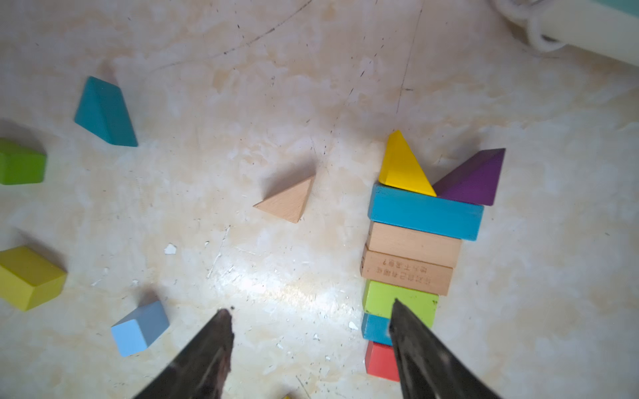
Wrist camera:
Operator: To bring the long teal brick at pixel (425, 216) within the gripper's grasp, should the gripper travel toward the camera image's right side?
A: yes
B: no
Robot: A
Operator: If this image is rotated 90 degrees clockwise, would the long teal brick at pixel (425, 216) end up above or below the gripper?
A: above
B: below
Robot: B
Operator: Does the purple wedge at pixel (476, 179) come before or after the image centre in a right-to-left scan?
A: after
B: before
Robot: B
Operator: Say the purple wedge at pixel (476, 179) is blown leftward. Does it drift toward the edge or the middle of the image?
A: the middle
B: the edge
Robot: A
